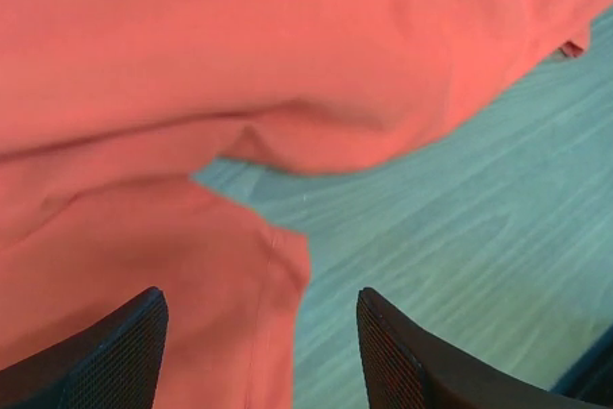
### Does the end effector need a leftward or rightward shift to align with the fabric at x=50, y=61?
left

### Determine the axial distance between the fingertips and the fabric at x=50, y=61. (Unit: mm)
62 mm

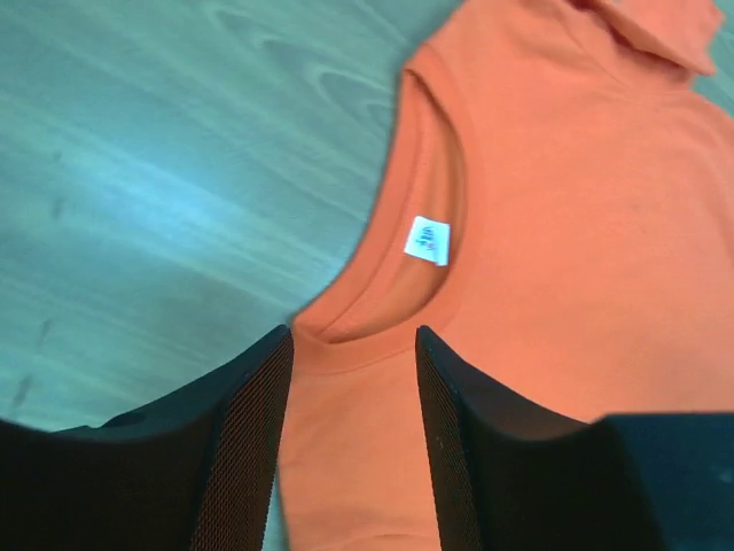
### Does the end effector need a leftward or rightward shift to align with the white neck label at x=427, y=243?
right

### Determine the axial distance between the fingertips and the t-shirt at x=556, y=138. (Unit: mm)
202 mm

